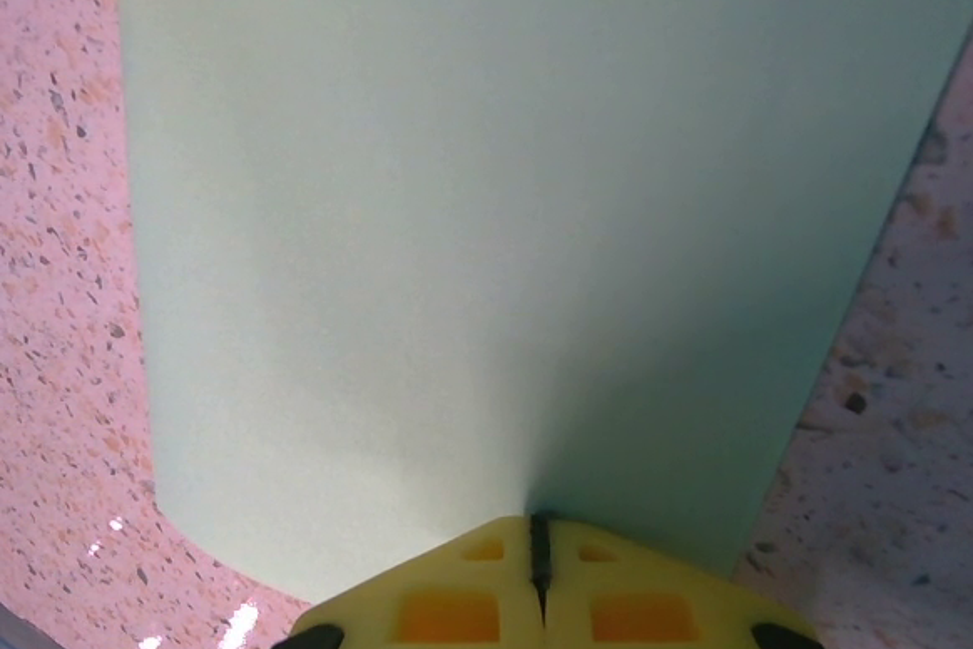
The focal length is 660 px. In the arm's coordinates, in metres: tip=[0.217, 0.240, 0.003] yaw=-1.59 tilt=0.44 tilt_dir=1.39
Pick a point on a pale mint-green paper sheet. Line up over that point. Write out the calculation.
Pale mint-green paper sheet: pixel (514, 189)
Spot straight below the gripper: (547, 551)
Error right in the picture ~ -0.004 m
Error up in the picture ~ 0.052 m
Picture right, in the arm's axes = (cos(yaw), sin(yaw)) = (cos(-1.59), sin(-1.59)) = (-0.019, -1.000)
Picture up, in the arm's axes = (-sin(yaw), cos(yaw)) = (1.000, -0.019)
Move = error right * picture right + error up * picture up = -0.004 * (-0.019, -1.000) + 0.052 * (1.000, -0.019) = (0.052, 0.003) m
New position = tip + move = (0.217, 0.240) + (0.052, 0.003) = (0.269, 0.243) m
Length of the move = sqrt(0.052**2 + 0.003**2) = 0.052 m
Lined up already (within 0.02 m)? 0.052 >= 0.02, so no
